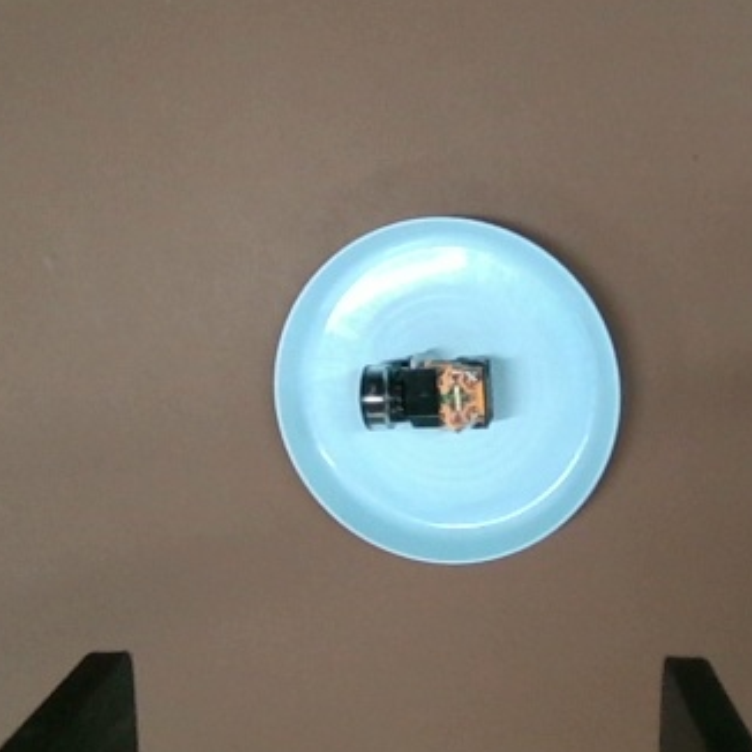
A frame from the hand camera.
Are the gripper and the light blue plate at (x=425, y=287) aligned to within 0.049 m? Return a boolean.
False
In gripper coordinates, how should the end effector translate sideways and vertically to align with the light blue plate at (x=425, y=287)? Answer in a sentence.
The sideways and vertical offset from the gripper's axis to the light blue plate at (x=425, y=287) is 6 mm left and 77 mm up.
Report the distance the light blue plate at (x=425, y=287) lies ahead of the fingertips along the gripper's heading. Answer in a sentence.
In the gripper's forward direction, the gap from the tips to the light blue plate at (x=425, y=287) measures 321 mm.
